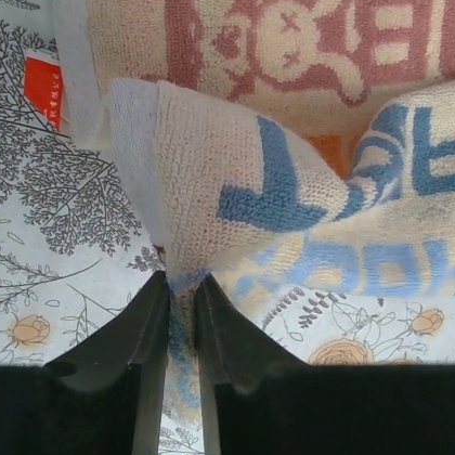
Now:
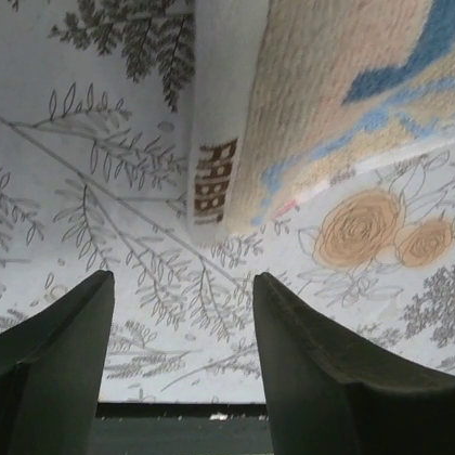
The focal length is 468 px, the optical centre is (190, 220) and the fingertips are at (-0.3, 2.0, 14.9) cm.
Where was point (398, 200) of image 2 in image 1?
[363, 346]
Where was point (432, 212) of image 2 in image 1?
[396, 353]
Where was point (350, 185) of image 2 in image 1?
[321, 335]
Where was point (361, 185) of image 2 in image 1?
[330, 336]
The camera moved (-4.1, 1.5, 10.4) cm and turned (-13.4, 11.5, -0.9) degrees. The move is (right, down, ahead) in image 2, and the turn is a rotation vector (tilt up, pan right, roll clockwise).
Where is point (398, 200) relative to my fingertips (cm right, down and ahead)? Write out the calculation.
Same point in image 1: (363, 346)
Lens distortion: small
Without the rotation = (363, 346) rotated by (13.4, -11.5, 0.9) degrees = (257, 232)
Disparity in x = 257 - 398 = -141 px
Pixels from centre = 257 - 190 = 67 px
Depth = (focal length * move right - pixels from centre * move ahead) / disparity = (468 * (-4.1) - 67 * 10.4) / (-141) = (-1918.8 - 696.8) / (-141) = -2615.6 / (-141) = 18.6 cm
Right of the camera = (x - centre x) * depth / focal length = (398 - 190) * 18.6 / 468 = 8.3 cm
Down from the camera = (y - centre y) * depth / focal length = (200 - 220) * 18.6 / 468 = -0.8 cm
From the fingertips = (right, down, depth) - fingertips = (8.3, -0.8, 18.6) - (-0.3, 2.0, 14.9) = (8.6, -2.8, 3.7) cm
If I closed now, would that point be between the fingertips? no
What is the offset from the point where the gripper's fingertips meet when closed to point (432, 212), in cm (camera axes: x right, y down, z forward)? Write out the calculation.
Same point in image 1: (396, 353)
Lens distortion: small
Without the rotation = (396, 353) rotated by (13.4, -11.5, 0.9) degrees = (285, 237)
Disparity in x = 285 - 432 = -147 px
Pixels from centre = 285 - 190 = 95 px
Depth = (focal length * move right - pixels from centre * move ahead) / disparity = (468 * (-4.1) - 95 * 10.4) / (-147) = (-1918.8 - 988) / (-147) = -2906.8 / (-147) = 19.8 cm
Right of the camera = (x - centre x) * depth / focal length = (432 - 190) * 19.8 / 468 = 10.2 cm
Down from the camera = (y - centre y) * depth / focal length = (212 - 220) * 19.8 / 468 = -0.3 cm
From the fingertips = (right, down, depth) - fingertips = (10.2, -0.3, 19.8) - (-0.3, 2.0, 14.9) = (10.5, -2.3, 4.9) cm
If I closed now, would that point be between the fingertips? no
